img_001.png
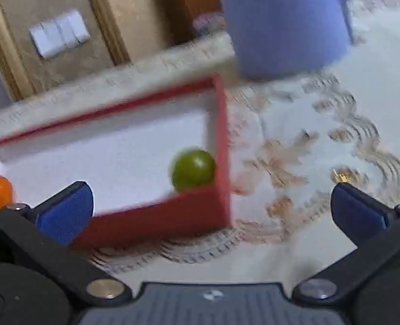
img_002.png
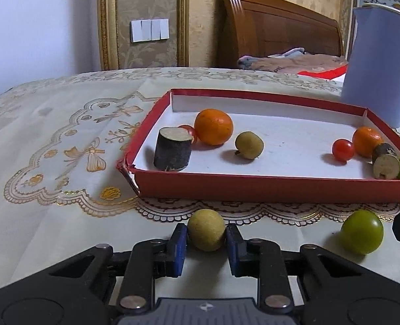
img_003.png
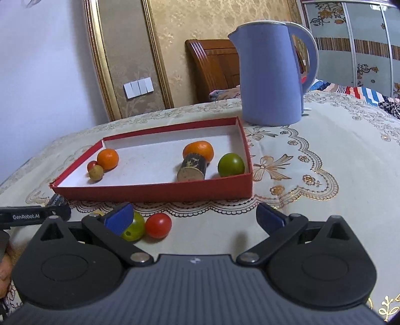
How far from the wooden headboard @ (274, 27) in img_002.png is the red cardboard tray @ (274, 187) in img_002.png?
~147.5 cm
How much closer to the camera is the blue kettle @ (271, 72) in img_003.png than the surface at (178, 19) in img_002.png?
61.8 cm
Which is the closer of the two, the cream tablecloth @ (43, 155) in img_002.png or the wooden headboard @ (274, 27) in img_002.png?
the cream tablecloth
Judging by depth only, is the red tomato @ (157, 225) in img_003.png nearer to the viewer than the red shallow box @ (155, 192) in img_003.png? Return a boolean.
true
